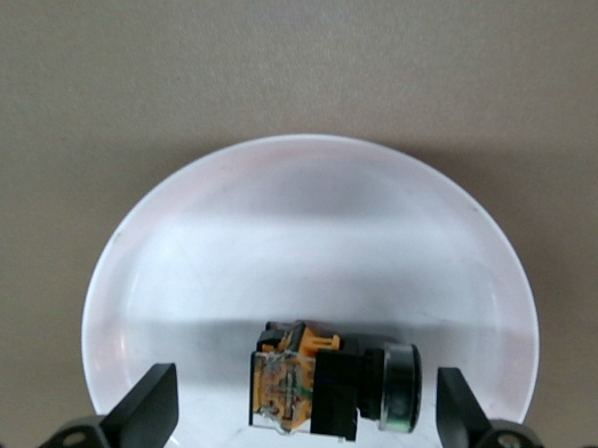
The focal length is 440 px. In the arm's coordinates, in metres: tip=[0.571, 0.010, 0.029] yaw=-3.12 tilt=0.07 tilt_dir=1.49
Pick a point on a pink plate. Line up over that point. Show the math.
Pink plate: at (199, 237)
Spot straight below the gripper: (312, 367)
Error right in the image ≈ -0.047 m
Error up in the image ≈ 0.048 m
Image right, in the arm's axes = (cos(yaw), sin(yaw)) = (cos(-3.12), sin(-3.12)) = (-1.000, -0.022)
Image up, in the arm's axes = (-sin(yaw), cos(yaw)) = (0.022, -1.000)
Move = error right × image right + error up × image up = -0.047 × (-1.000, -0.022) + 0.048 × (0.022, -1.000) = (0.048, -0.047) m
Target = tip + move = (0.571, 0.010) + (0.048, -0.047) = (0.619, -0.037) m
Distance to move = √(0.048² + (-0.047)²) = 0.067 m
Already lined up (within 0.02 m)? 0.067 ≥ 0.02, so no
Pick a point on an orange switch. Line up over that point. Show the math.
Orange switch: at (304, 393)
Spot straight below the gripper: (312, 367)
Error right in the image ≈ -0.003 m
Error up in the image ≈ -0.010 m
Image right, in the arm's axes = (cos(yaw), sin(yaw)) = (cos(-3.12), sin(-3.12)) = (-1.000, -0.022)
Image up, in the arm's axes = (-sin(yaw), cos(yaw)) = (0.022, -1.000)
Move = error right × image right + error up × image up = -0.003 × (-1.000, -0.022) + (-0.010) × (0.022, -1.000) = (0.003, 0.010) m
Target = tip + move = (0.571, 0.010) + (0.003, 0.010) = (0.574, 0.020) m
Distance to move = √(0.003² + 0.010²) = 0.010 m
Already lined up (within 0.02 m)? 0.010 < 0.02, so yes
